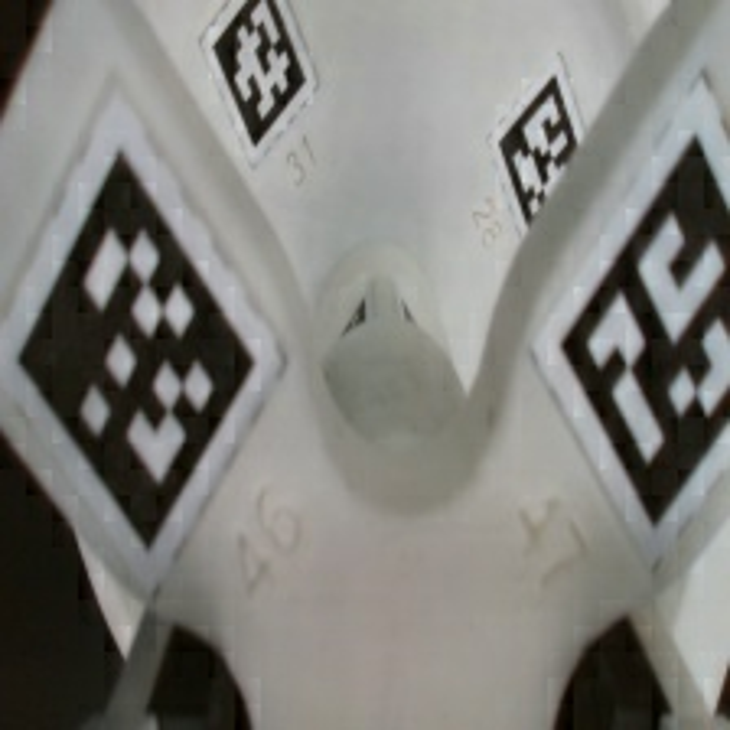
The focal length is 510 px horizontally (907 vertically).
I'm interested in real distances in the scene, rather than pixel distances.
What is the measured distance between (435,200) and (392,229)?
0.012 m

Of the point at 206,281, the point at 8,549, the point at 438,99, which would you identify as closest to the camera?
the point at 206,281

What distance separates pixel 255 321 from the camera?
5.0 cm

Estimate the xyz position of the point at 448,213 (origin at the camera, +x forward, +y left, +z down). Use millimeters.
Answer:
(138, -21, -22)

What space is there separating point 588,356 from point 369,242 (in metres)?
0.092

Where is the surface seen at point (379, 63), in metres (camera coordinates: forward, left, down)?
(0.132, -0.002, -0.043)

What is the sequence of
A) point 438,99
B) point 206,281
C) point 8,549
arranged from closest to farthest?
point 206,281 < point 438,99 < point 8,549

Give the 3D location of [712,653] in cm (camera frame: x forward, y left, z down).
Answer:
(16.2, -10.8, 5.2)

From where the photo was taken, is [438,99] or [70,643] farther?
[70,643]

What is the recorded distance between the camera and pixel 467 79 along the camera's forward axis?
133mm

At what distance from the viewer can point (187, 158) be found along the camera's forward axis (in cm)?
4.8

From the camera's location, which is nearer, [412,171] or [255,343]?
[255,343]

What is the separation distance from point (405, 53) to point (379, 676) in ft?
0.322

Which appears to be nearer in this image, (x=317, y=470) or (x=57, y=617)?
(x=317, y=470)

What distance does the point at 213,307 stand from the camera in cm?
4.9

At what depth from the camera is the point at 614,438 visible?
0.052m

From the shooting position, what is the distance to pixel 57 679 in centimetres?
19.6

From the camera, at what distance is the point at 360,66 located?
131 millimetres

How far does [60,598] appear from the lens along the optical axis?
0.190 m

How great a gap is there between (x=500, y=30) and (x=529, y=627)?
0.323 feet

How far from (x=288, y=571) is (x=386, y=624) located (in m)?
0.011

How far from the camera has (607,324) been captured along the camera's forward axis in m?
0.050

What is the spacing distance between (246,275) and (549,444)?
3.2 centimetres
